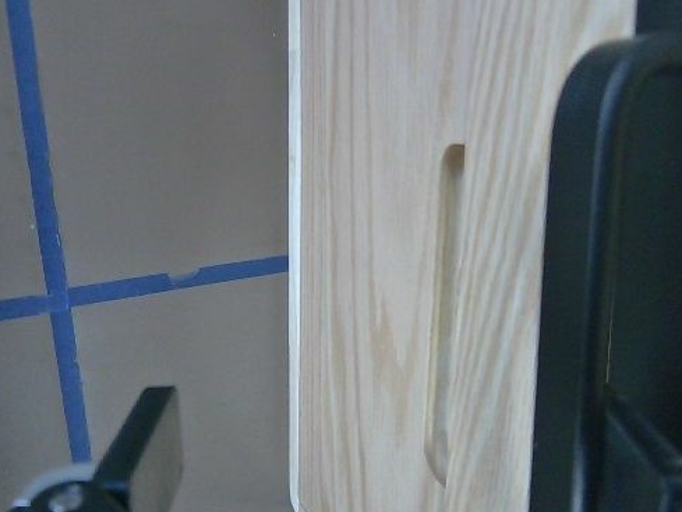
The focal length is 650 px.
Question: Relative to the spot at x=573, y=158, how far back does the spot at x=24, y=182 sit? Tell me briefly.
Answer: Close to 17.0 centimeters.

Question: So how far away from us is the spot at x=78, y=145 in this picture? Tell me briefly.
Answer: Maybe 30.4 centimeters.

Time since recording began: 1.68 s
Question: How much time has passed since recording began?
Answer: 1.68 s

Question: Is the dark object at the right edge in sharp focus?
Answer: No, the dark object at the right edge looks blurry.

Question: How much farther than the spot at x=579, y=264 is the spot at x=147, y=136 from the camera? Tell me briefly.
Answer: Estimated 18.9 centimeters.

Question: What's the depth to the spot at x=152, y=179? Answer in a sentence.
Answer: I'd estimate 32.2 centimeters.

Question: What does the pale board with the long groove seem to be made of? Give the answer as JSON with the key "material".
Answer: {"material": "wood"}

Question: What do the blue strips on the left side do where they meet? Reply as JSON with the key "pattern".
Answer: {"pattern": "they cross each other"}

